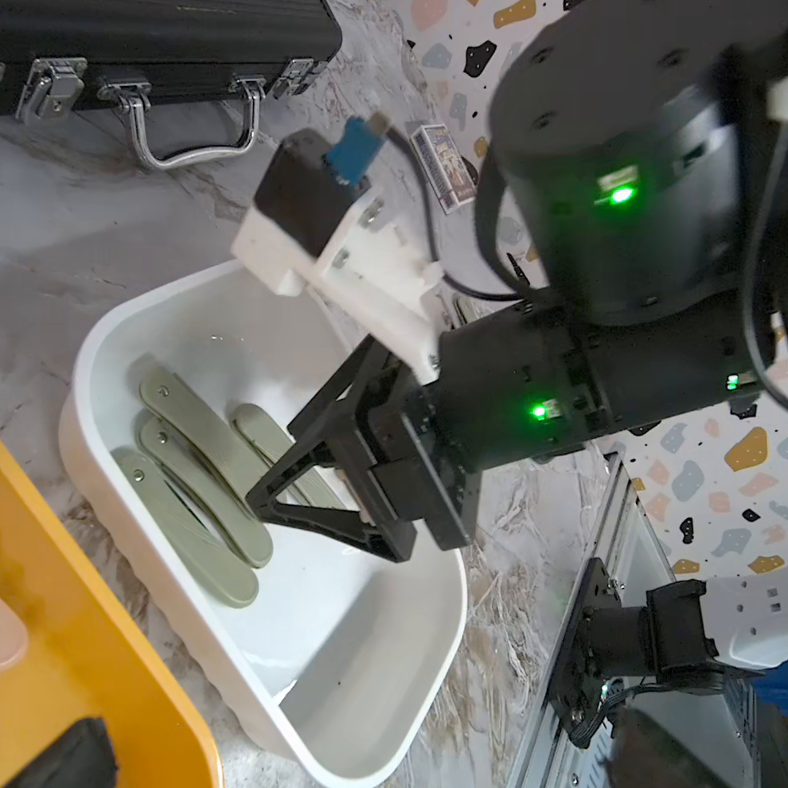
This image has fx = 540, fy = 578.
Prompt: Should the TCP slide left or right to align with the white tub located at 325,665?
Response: Left.

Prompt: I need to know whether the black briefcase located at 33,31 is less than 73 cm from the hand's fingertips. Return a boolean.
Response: True

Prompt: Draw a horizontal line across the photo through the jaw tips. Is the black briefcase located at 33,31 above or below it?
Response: Above.

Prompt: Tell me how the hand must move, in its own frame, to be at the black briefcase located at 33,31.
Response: Left by 14.4 cm; up by 13.1 cm; forward by 22.4 cm.

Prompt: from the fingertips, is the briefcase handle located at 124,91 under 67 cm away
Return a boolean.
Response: True

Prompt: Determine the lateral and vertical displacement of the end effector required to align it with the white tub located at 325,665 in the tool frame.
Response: Left by 2.2 cm; down by 17.4 cm.

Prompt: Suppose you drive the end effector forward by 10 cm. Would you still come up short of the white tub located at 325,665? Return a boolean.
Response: True

